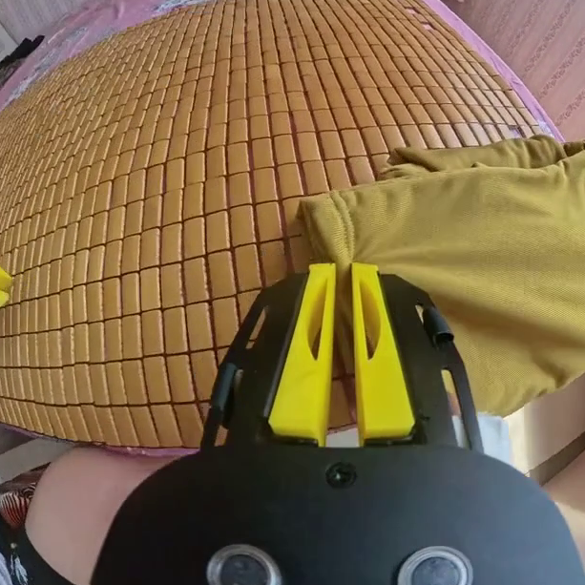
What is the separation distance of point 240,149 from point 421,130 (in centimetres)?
17.6

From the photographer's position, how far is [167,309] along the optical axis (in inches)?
7.46

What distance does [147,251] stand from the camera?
0.660 ft

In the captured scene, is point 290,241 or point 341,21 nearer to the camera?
point 290,241

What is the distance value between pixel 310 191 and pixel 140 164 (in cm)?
17.0

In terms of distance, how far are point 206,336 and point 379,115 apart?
9.80 inches

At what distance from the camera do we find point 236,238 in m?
0.196

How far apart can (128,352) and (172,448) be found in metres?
0.076

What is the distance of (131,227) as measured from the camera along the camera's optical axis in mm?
208

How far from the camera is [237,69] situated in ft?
0.799

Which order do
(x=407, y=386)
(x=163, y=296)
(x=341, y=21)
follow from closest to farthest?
(x=407, y=386) < (x=163, y=296) < (x=341, y=21)

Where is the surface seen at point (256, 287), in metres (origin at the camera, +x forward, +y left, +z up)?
(0.188, 0.026, 0.003)

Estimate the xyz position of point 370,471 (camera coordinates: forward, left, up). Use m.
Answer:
(0.046, -0.014, -0.037)

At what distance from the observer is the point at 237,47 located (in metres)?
0.256

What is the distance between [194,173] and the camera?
21.3 cm

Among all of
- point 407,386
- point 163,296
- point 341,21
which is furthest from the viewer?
point 341,21

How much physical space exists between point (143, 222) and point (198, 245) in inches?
2.38

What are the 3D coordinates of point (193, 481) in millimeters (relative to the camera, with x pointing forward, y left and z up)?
(49, 23, -41)

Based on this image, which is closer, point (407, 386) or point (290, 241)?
point (407, 386)

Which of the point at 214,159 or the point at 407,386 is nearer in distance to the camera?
the point at 407,386

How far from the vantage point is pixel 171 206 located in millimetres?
208

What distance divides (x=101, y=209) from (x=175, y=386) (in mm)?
176

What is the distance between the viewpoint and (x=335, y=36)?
25.6cm
